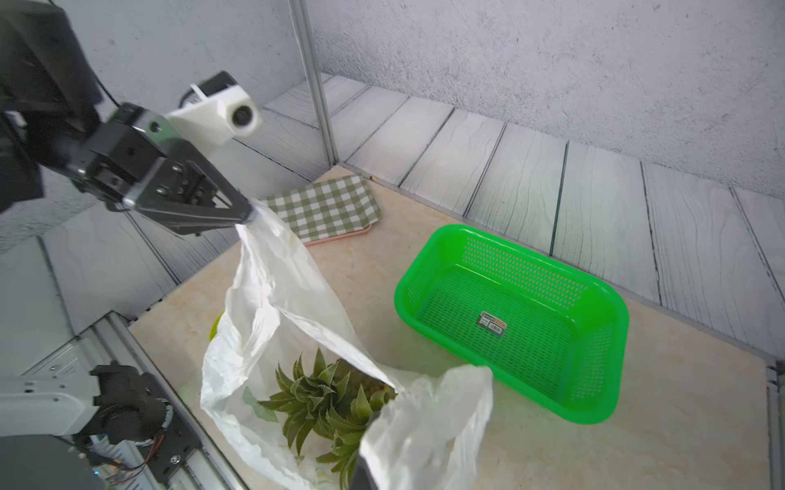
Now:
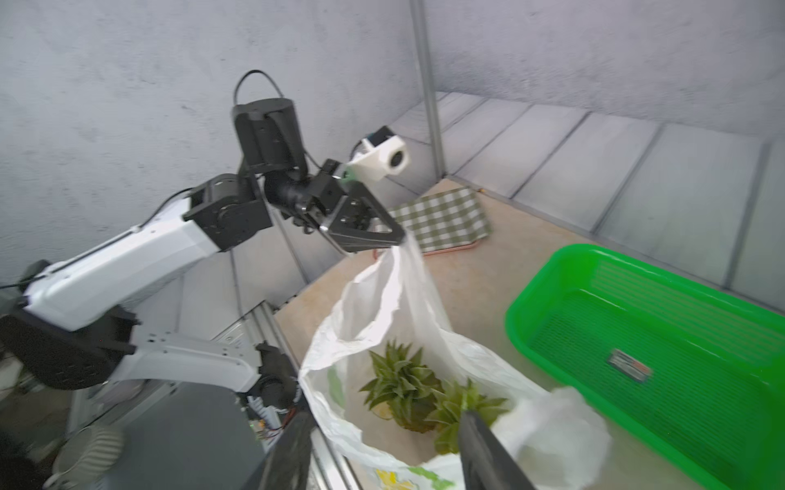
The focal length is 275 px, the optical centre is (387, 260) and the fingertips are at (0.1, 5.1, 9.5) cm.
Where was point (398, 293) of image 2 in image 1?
[268, 281]
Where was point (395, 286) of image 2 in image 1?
[261, 273]
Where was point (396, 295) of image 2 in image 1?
[267, 284]
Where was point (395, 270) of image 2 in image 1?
[252, 255]
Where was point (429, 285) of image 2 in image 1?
[307, 269]
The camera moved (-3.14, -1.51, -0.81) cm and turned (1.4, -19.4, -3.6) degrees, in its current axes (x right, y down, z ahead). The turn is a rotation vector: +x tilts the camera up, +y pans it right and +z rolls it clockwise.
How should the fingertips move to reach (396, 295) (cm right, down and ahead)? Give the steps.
In image 1: (267, 284)
Lens distortion: small
With the camera's turn undone = (267, 284) rotated by (-1.4, 19.4, 3.6) degrees = (365, 284)
Shift in x = 365 - 396 = -31 px
Pixels from centre = 365 - 387 = -22 px
Depth = (focal length × move right - pixels from centre × move ahead) / shift = (275 × (-3.14) - (-22) × (-0.81)) / (-31) = (-863.5 - 17.82) / (-31) = -881.32 / (-31) = 28.4 cm
Right of the camera ≈ 1.0 cm
Down from the camera ≈ 3.4 cm
Offset = (right, down, depth) - fingertips = (1.0, 3.4, 28.4) - (0.1, 5.1, 9.5) = (0.9, -1.7, 18.9) cm
If I closed now, would that point be between the fingertips? no
